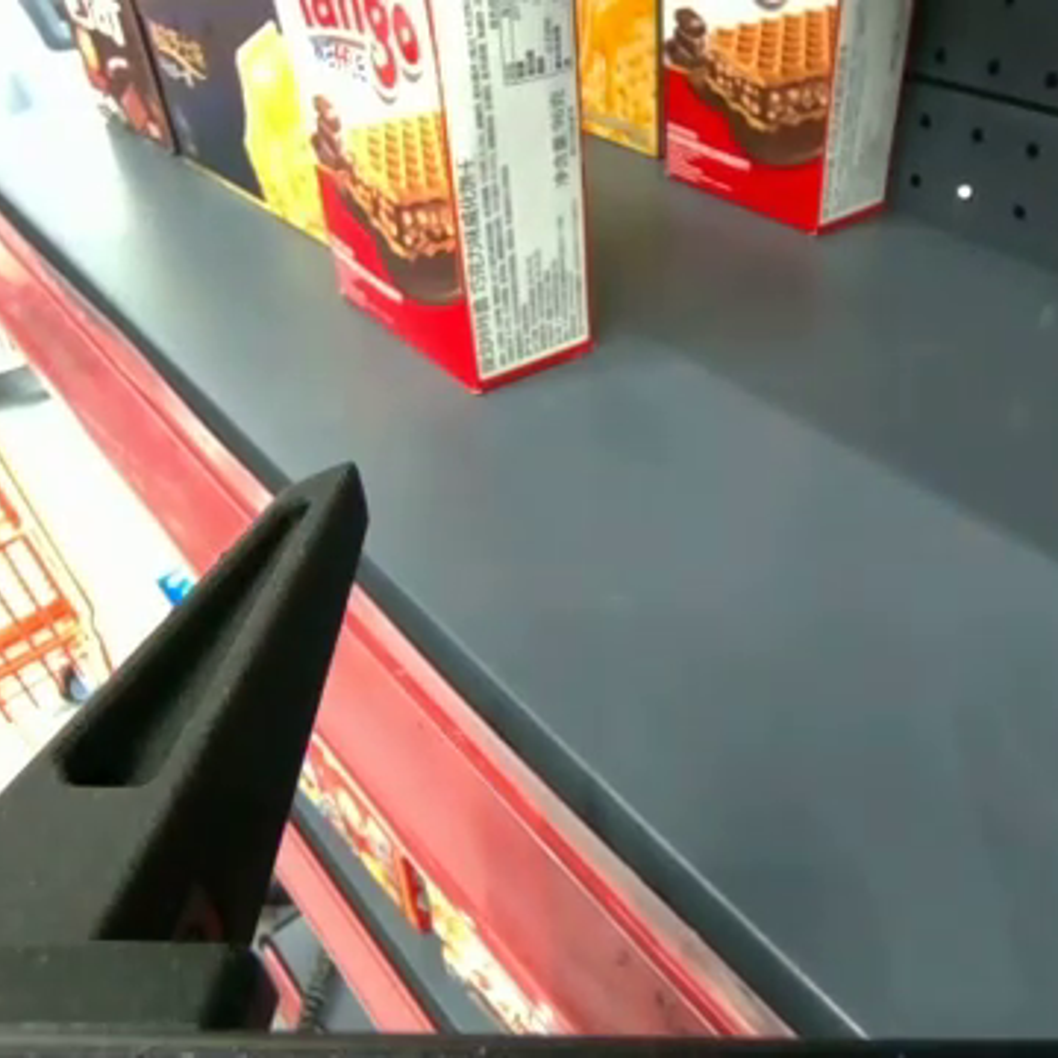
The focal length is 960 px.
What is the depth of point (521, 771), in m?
0.19
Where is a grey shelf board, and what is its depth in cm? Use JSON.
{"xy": [739, 568], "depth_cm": 24.6}
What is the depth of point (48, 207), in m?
0.41
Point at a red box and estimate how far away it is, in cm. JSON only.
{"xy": [783, 72], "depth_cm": 38.0}
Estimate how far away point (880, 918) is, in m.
0.18
